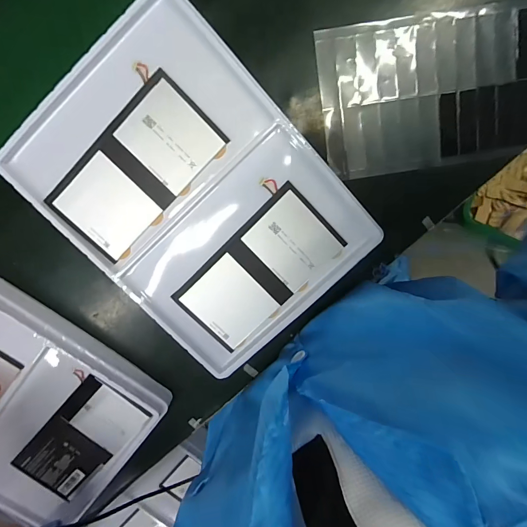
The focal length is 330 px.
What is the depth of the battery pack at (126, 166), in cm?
32.9
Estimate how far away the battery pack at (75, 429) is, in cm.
41.9
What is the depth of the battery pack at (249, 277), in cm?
35.3
